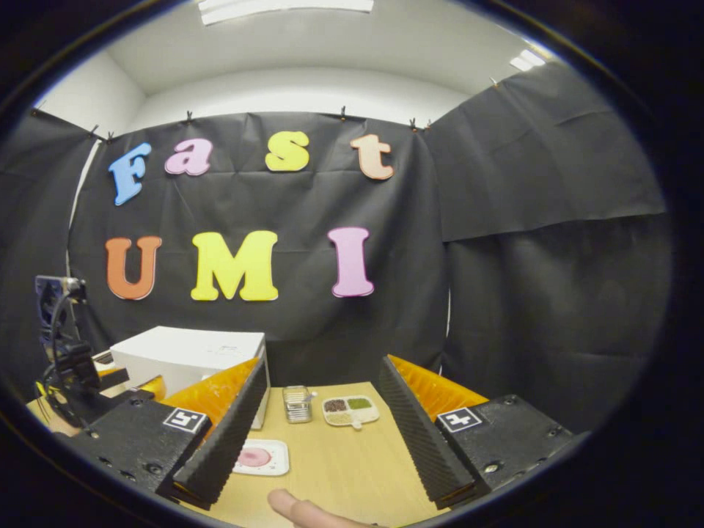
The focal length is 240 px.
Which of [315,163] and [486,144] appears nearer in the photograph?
[486,144]

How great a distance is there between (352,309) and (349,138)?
0.901 m

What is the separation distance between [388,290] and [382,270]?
9.4cm

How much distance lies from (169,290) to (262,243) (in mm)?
445

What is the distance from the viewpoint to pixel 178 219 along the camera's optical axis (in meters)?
0.745

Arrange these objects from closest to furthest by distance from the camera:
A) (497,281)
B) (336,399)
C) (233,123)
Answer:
(336,399) < (497,281) < (233,123)

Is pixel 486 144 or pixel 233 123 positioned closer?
pixel 486 144

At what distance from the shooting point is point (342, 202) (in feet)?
3.090

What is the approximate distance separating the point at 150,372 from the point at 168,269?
0.513 meters

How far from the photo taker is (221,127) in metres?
0.820

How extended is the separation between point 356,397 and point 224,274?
697 millimetres

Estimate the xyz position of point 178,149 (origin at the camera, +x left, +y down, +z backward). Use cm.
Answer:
(78.0, -62.9, -74.6)

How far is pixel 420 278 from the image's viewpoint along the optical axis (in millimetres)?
960

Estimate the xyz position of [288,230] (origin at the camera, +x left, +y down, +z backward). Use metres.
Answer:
(0.245, -0.149, -0.882)

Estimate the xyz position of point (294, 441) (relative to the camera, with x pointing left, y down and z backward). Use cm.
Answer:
(12.1, 50.9, -41.6)

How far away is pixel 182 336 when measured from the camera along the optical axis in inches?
22.35

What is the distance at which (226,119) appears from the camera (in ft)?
2.710

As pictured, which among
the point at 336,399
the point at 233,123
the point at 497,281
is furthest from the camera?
the point at 233,123

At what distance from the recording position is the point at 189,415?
56mm

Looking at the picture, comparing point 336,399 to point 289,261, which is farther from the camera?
point 289,261

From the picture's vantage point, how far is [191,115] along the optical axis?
0.754 m

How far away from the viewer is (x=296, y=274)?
34.03 inches

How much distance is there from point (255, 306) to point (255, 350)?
11.06 inches
